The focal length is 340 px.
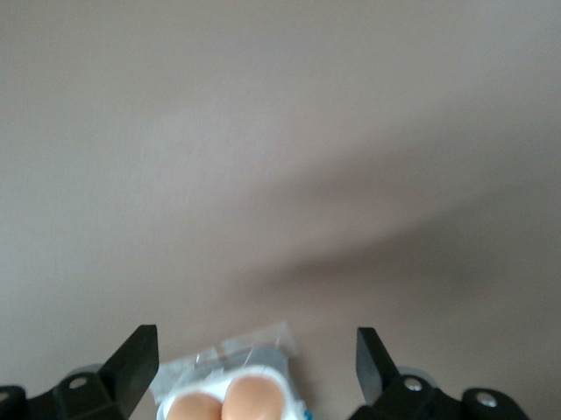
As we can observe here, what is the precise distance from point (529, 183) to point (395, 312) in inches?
5.21

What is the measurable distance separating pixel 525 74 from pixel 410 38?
8.0cm

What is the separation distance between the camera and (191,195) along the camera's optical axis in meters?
0.256

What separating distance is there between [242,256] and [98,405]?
16.9 centimetres

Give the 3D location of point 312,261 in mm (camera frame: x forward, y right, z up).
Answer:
(257, 23, -38)

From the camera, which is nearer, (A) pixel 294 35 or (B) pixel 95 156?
(A) pixel 294 35

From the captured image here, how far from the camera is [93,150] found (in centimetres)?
25.6

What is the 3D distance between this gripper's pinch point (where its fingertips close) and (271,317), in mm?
106

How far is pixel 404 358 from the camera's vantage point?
0.866 feet

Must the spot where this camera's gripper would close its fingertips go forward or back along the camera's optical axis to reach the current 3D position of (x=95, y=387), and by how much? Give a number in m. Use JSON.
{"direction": "back", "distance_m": 0.060}

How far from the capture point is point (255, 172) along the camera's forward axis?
25.0 cm

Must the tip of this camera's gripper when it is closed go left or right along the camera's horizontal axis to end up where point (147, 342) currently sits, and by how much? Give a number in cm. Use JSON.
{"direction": "left", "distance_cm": 4.5}

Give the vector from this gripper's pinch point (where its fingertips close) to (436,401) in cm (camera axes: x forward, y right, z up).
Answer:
(-6.4, 5.7, 0.3)

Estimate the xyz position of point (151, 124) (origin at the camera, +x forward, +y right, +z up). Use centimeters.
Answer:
(25.0, -9.7, 6.4)

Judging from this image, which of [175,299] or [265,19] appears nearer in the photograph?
[265,19]

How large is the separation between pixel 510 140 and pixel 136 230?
28.1 centimetres

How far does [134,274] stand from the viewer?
0.271m

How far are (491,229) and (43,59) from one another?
0.350m

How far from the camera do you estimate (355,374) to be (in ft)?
0.885

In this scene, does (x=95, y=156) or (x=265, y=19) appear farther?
(x=95, y=156)

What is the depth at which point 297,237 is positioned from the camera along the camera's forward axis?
25.5 cm

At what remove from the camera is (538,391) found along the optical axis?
26.0 cm

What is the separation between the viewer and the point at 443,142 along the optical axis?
9.28 inches

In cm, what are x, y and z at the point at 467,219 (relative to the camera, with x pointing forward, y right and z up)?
(24.3, 13.3, -0.6)
